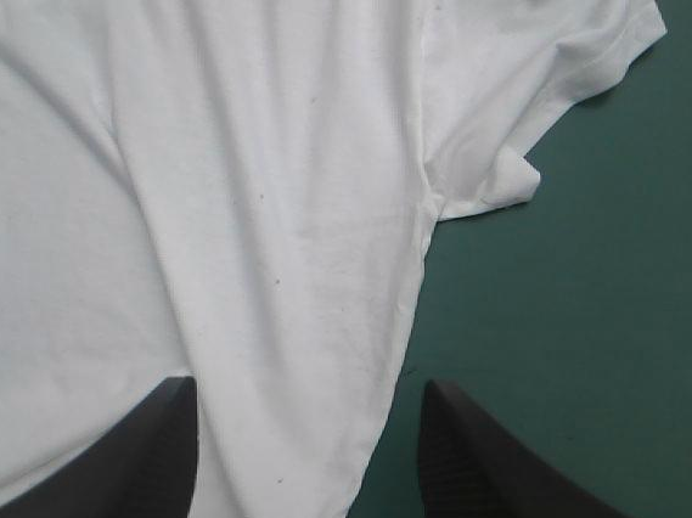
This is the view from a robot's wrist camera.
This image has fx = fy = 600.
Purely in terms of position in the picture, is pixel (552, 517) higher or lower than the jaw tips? In the picture, pixel (552, 517) appears lower than the jaw tips.
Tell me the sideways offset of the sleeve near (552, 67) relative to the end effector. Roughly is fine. About 15 cm to the right.
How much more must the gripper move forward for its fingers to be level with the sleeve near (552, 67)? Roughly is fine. That'd be 29 cm.
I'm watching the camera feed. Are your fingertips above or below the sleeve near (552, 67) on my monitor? The fingertips appear below the sleeve near (552, 67) in the picture.
